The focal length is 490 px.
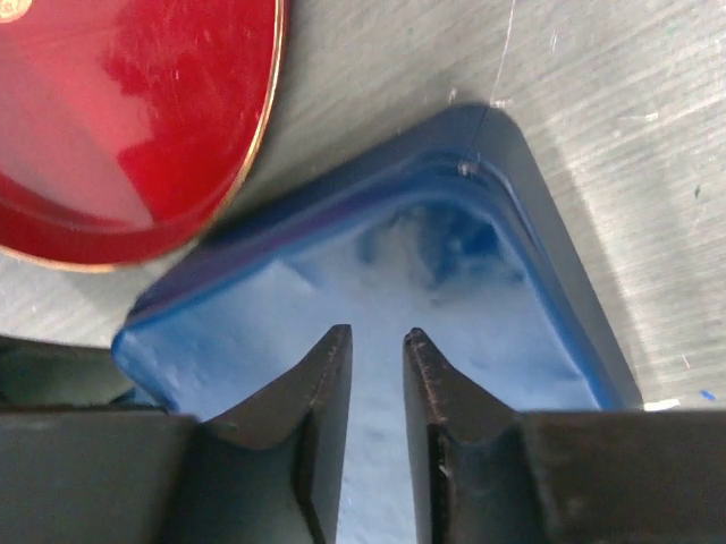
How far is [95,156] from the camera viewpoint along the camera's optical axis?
25.2cm

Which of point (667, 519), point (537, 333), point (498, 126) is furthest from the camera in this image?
point (498, 126)

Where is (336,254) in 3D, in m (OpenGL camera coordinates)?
(-0.008, 0.005, -0.154)

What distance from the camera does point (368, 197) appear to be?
148mm

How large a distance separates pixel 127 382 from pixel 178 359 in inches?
3.43

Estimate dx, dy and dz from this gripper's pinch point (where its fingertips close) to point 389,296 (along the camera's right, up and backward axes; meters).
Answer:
(0.005, 0.012, -0.007)

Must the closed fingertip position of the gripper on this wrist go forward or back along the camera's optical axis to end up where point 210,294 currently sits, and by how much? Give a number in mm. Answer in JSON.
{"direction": "forward", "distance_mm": 32}

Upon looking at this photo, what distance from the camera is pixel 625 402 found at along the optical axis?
0.17 metres

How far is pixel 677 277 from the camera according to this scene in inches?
7.55

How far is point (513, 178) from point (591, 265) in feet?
0.27

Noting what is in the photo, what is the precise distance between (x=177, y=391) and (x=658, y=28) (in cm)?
22.4

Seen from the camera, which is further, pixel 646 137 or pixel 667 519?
pixel 646 137

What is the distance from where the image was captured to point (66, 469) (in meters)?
0.03

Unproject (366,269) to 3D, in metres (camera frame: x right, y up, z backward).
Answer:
(0.001, 0.001, -0.153)

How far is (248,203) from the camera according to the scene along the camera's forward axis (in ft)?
0.79

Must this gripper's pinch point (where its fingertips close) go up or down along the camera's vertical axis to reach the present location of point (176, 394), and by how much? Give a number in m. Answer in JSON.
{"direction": "down", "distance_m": 0.033}

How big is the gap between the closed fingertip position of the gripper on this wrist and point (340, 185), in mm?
59

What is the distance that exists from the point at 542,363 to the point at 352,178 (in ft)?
0.30

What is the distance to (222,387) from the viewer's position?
0.668 ft

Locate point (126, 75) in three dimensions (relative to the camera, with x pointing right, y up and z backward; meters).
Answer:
(-0.104, 0.086, -0.219)

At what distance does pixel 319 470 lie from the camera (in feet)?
0.24

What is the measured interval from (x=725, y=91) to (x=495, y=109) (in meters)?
0.07

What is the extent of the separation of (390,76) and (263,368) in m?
0.12

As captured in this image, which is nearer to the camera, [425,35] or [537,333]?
[537,333]

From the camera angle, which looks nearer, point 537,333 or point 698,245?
point 537,333

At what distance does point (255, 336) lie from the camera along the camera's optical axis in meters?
0.18

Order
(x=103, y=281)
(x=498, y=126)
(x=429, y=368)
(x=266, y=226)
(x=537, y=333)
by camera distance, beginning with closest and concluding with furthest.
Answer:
(x=429, y=368) < (x=537, y=333) < (x=498, y=126) < (x=266, y=226) < (x=103, y=281)
